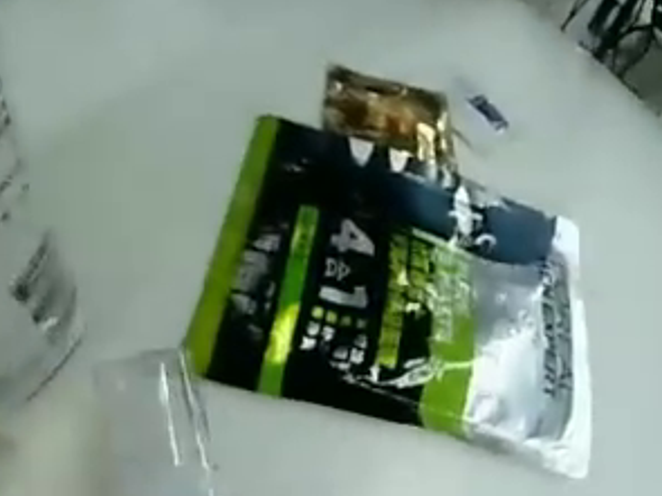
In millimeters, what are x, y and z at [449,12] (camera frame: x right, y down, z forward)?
(101, -181, 329)

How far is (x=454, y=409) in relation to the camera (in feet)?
0.495

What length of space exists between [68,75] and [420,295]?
182 mm

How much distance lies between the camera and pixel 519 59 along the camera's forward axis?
321mm

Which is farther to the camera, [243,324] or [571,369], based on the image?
[571,369]

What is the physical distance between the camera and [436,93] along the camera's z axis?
250mm

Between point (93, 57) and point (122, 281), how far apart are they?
0.428ft

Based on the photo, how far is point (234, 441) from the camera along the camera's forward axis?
0.416 feet

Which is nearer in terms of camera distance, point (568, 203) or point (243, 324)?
point (243, 324)

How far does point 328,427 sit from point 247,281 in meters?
0.054

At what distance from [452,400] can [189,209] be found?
0.369ft

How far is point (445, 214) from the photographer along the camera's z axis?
0.197m

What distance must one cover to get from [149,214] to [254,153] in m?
0.051

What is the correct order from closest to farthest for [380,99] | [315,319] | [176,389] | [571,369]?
[176,389] < [315,319] < [571,369] < [380,99]

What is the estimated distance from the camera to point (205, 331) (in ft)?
0.464

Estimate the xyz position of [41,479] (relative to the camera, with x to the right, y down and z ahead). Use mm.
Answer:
(-79, 64, 103)

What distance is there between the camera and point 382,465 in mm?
136

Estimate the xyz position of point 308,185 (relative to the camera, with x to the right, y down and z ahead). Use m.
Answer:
(-0.008, -0.024, 0.184)

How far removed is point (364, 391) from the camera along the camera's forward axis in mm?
145

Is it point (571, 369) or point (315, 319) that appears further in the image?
point (571, 369)

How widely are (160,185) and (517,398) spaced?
153 millimetres

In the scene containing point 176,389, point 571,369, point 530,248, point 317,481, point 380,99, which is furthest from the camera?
point 380,99

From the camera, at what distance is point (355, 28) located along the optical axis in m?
0.270
